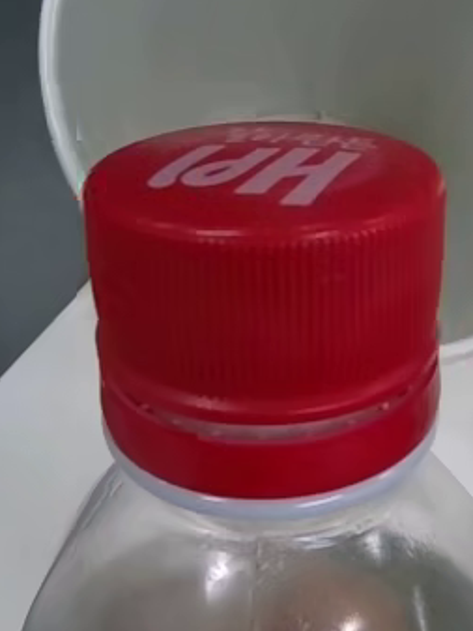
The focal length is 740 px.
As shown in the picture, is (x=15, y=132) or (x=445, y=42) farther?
(x=15, y=132)

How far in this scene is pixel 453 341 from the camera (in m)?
0.236

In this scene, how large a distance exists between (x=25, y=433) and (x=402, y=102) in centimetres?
29.4

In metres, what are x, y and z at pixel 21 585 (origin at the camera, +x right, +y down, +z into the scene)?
(-0.128, 0.160, 0.430)

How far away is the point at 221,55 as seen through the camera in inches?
15.58

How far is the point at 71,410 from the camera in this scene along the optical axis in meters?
0.449

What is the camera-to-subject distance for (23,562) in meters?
0.433

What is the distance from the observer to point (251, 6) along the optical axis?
0.370 metres

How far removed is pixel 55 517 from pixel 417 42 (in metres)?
0.332

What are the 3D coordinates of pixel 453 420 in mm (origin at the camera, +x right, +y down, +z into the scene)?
(137, 66, 452)

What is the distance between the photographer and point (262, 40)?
1.313 ft

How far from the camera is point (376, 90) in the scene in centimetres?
43.0

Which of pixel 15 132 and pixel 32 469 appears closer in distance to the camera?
pixel 32 469

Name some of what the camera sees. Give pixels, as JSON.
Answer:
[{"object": "plastic bottle", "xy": [279, 568]}]

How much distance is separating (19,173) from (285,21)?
89.2 centimetres

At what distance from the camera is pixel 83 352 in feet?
1.496

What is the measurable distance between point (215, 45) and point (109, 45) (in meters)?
0.103
